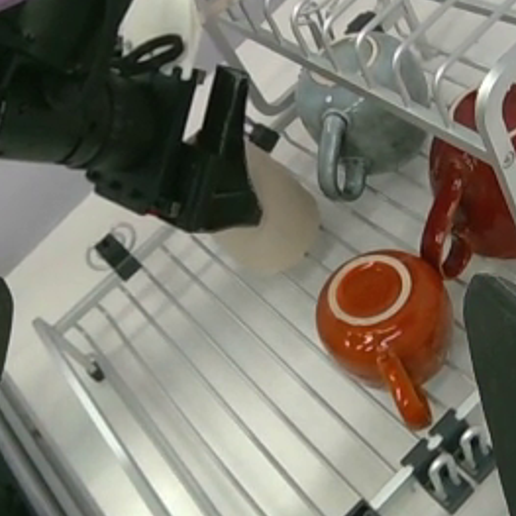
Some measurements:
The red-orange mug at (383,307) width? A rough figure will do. 3 inches
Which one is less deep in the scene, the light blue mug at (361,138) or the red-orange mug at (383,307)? The red-orange mug
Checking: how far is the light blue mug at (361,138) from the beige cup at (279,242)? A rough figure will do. 4 inches
